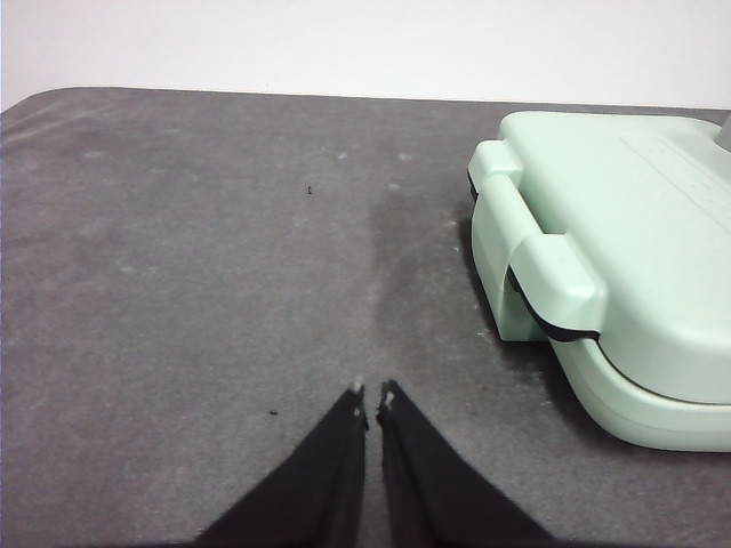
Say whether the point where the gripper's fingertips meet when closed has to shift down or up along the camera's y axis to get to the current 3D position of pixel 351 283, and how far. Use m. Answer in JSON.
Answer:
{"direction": "up", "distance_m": 0.023}

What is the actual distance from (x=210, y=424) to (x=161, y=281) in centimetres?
12.5

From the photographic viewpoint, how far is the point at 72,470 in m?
0.226

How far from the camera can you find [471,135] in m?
0.580

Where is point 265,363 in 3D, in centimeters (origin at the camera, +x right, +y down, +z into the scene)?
(-5.9, 4.9, 28.3)

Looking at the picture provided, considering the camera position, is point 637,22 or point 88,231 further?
point 637,22

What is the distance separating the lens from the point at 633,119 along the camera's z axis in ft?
1.235

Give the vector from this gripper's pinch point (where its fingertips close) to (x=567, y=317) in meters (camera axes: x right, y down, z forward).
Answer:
(0.082, -0.011, 0.100)

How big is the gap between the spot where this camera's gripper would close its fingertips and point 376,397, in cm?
14.9

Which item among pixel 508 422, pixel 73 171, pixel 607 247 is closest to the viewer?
pixel 607 247

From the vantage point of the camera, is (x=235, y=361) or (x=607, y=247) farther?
(x=235, y=361)

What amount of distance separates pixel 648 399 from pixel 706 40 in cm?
66.4

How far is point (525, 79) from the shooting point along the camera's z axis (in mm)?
684

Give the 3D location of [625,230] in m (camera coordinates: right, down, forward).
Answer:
(0.118, -0.021, 0.244)

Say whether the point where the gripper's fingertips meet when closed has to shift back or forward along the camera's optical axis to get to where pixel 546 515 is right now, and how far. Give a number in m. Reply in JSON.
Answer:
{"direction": "forward", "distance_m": 0.097}

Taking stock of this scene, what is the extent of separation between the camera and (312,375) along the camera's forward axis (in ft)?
0.913

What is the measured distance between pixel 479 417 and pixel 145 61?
0.605 metres

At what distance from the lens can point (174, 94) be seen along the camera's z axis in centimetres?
65.2

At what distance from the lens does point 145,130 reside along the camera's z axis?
544 millimetres

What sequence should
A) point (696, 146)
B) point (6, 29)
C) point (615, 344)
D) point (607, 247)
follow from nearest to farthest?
point (615, 344)
point (607, 247)
point (696, 146)
point (6, 29)

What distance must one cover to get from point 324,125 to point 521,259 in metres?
0.391

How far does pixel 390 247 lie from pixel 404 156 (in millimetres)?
171

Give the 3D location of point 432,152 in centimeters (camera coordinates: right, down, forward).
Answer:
(6.0, -12.6, 53.5)

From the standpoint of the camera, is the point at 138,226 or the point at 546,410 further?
the point at 138,226

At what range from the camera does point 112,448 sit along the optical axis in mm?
236

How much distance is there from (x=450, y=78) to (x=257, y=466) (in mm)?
581

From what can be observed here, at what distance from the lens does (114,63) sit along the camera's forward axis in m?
0.638
